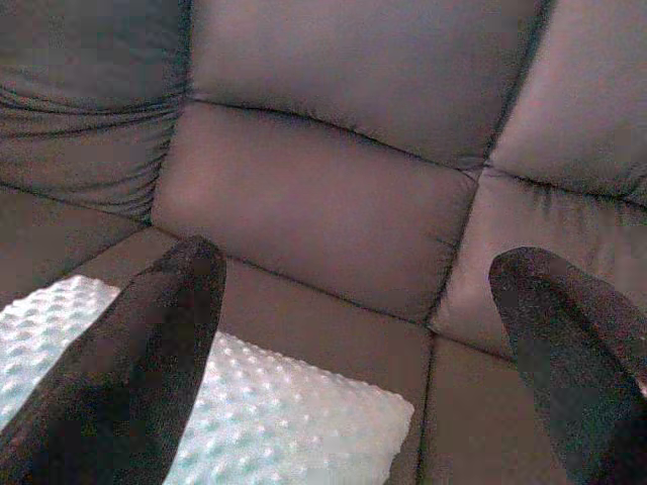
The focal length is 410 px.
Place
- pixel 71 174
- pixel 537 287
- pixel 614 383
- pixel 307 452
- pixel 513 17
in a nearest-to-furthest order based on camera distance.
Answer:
pixel 614 383 < pixel 537 287 < pixel 307 452 < pixel 513 17 < pixel 71 174

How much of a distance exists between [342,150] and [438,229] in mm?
198

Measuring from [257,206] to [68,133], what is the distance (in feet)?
1.23

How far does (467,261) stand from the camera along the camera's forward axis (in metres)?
0.62

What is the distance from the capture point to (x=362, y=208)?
642 millimetres

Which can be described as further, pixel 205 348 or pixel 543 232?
pixel 543 232

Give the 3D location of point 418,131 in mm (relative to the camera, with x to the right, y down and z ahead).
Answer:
(146, -162, 617)

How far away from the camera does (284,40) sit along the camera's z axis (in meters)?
0.60

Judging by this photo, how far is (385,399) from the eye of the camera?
0.43 meters

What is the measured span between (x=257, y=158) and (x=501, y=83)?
1.263 ft

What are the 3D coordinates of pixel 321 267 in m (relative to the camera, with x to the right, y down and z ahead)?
(-0.001, 0.047, 0.656)

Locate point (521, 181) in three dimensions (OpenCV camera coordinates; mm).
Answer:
(302, -86, 614)

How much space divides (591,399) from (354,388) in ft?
1.29

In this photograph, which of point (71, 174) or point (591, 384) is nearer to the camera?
point (591, 384)

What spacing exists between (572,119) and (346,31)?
1.091 ft

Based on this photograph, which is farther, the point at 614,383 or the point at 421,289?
the point at 421,289

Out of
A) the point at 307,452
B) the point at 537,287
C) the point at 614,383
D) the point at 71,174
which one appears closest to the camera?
the point at 614,383

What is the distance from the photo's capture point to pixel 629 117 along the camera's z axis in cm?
51.8

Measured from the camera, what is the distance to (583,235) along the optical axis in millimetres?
575

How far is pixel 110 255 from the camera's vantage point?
66.1cm

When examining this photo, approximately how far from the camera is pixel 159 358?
2.50 inches

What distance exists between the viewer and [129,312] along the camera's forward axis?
66mm

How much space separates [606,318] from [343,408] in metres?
0.36
